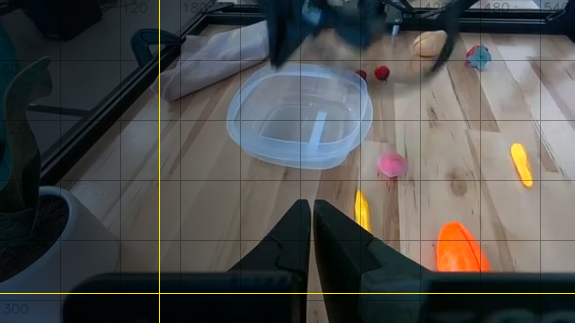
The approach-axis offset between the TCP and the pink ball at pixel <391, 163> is 23 centimetres.
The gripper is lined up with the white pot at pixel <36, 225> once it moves 20 centimetres left and 6 centimetres down.
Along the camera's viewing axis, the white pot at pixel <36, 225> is 22 centimetres out.
